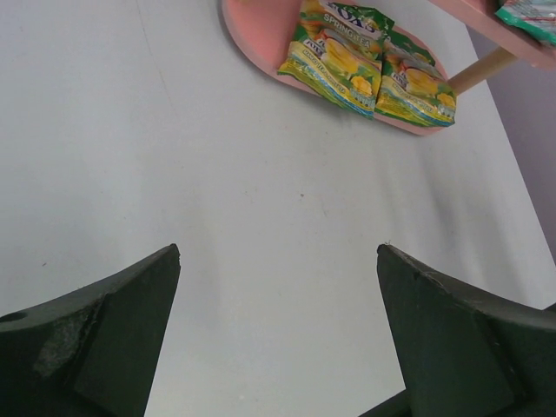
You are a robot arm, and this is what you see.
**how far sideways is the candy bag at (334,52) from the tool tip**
right: 2.6 inches

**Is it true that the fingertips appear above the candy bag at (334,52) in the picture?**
no

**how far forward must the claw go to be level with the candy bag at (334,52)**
12.6 inches

